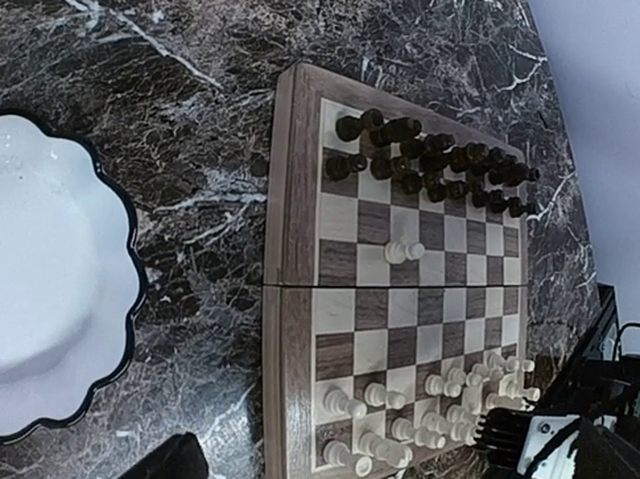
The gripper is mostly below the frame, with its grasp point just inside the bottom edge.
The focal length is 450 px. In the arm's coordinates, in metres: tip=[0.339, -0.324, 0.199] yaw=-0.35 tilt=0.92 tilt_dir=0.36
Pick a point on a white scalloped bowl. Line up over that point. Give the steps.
White scalloped bowl: at (34, 260)
Where the gripper would land: (152, 354)
Offset right in the picture ≈ -0.067 m
Offset up in the picture ≈ 0.049 m
Picture right, in the arm's axes = (cos(yaw), sin(yaw)) = (cos(-0.35), sin(-0.35)) = (0.939, -0.343)
Picture up, in the arm's axes = (-sin(yaw), cos(yaw)) = (0.343, 0.939)
Move = offset right * picture right + offset up * picture up = -0.067 * (0.939, -0.343) + 0.049 * (0.343, 0.939) = (-0.046, 0.069) m
Target = tip + move = (0.339, -0.324) + (-0.046, 0.069) = (0.293, -0.255) m
Length of the move = sqrt((-0.046)^2 + 0.069^2) = 0.083 m
Lined up to begin with (within 0.02 m)? 0.083 >= 0.02, so no
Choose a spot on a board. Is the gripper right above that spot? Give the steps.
Board: at (285, 300)
Where the gripper would land: (152, 354)
Offset right in the picture ≈ 0.074 m
Offset up in the picture ≈ 0.031 m
Picture right, in the arm's axes = (cos(yaw), sin(yaw)) = (cos(-0.35), sin(-0.35)) = (0.939, -0.343)
Picture up, in the arm's axes = (-sin(yaw), cos(yaw)) = (0.343, 0.939)
Move = offset right * picture right + offset up * picture up = 0.074 * (0.939, -0.343) + 0.031 * (0.343, 0.939) = (0.080, 0.004) m
Target = tip + move = (0.339, -0.324) + (0.080, 0.004) = (0.419, -0.320) m
Length of the move = sqrt(0.080^2 + 0.004^2) = 0.080 m
Lined up (within 0.02 m)? 0.080 >= 0.02, so no
